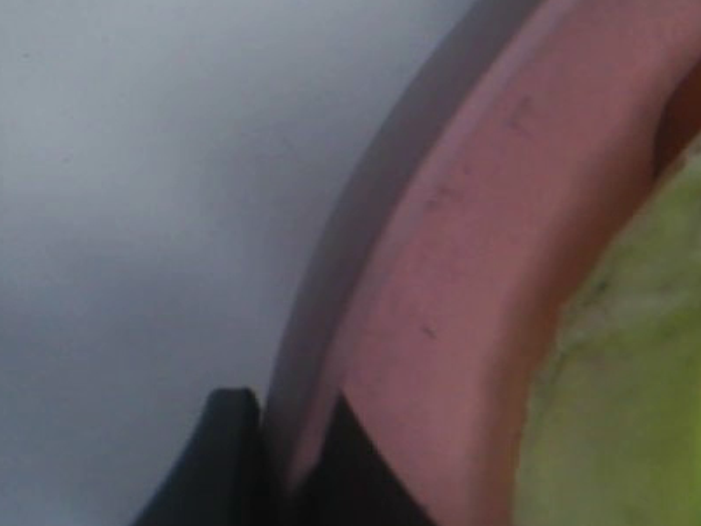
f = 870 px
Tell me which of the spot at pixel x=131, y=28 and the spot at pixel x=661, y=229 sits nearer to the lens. The spot at pixel x=661, y=229
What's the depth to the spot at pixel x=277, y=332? 9.5 inches
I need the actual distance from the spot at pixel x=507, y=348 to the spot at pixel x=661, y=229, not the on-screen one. 1.0 inches
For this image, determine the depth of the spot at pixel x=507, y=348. 5.0 inches
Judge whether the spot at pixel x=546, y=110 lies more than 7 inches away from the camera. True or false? False
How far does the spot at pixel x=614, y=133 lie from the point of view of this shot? 4.8 inches
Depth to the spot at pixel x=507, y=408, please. 5.1 inches
